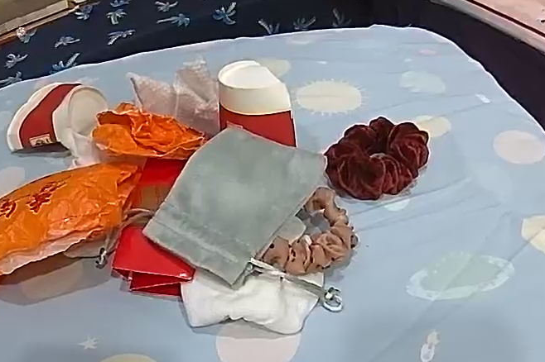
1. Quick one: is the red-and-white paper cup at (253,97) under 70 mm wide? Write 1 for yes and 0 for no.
1
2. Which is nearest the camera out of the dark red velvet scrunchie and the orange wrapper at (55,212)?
orange wrapper
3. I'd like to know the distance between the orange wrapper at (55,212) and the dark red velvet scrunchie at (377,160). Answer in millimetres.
213
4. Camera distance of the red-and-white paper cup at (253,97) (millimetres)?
309
